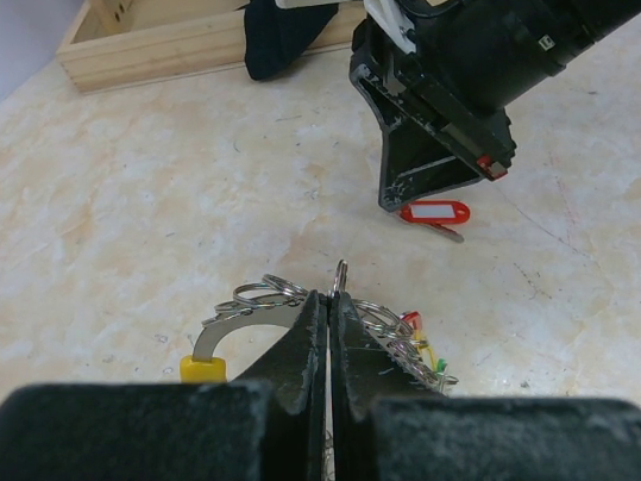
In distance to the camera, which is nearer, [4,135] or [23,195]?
[23,195]

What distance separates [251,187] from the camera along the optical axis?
388 millimetres

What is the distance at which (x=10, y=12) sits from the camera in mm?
547

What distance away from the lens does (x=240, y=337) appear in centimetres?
30.6

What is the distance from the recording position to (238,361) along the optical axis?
0.296 meters

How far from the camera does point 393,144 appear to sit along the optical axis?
0.268 meters

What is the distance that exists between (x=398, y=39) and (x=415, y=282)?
0.512 ft

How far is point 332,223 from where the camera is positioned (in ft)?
1.145

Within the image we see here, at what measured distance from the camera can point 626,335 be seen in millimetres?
259

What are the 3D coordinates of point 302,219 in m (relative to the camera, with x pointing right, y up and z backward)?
(-0.014, 0.016, -0.356)

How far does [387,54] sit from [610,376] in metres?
0.208

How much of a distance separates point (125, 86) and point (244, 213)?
26.1 centimetres

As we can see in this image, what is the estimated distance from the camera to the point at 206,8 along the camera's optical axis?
23.08 inches

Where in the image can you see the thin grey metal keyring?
[239, 313]

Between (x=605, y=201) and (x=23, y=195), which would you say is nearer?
(x=605, y=201)

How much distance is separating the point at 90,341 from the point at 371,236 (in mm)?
212

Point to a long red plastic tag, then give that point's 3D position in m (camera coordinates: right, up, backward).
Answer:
(435, 212), at (0.083, 0.020, -0.333)

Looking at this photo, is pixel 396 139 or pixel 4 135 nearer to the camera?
pixel 396 139

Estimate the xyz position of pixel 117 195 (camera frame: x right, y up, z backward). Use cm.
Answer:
(-18.1, 4.0, -41.4)
